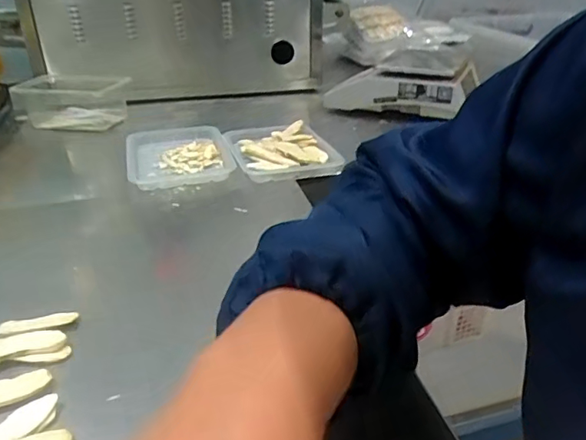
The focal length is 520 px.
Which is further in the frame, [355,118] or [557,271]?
[355,118]

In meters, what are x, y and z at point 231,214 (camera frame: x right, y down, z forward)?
(-0.072, -0.007, 0.607)

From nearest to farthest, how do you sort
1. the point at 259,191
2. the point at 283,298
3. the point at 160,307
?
the point at 283,298 < the point at 160,307 < the point at 259,191

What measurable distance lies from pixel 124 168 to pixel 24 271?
354 mm

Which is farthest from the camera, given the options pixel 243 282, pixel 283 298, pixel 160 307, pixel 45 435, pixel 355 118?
pixel 355 118

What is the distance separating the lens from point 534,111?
24.7cm

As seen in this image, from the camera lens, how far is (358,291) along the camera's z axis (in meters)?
0.238

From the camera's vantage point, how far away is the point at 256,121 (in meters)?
1.003

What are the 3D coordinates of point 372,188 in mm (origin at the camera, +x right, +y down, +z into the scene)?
(47, -19, 308)

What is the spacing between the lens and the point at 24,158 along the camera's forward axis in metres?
0.855

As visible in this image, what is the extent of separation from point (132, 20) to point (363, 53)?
554 millimetres

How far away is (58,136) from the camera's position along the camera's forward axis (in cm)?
88.5

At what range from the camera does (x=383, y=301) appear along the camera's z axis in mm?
240

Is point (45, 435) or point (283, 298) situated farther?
point (45, 435)

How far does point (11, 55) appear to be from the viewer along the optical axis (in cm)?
115.8

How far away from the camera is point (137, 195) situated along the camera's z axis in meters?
0.654

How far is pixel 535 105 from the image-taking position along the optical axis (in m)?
0.248

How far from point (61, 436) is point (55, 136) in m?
0.680

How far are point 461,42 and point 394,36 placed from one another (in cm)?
33.9

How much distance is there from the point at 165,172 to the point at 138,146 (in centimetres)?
11.3

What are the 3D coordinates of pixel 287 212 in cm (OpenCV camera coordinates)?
(-0.6, -0.9, 62.2)

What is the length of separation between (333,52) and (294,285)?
111.9cm

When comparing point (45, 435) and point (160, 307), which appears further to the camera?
point (160, 307)
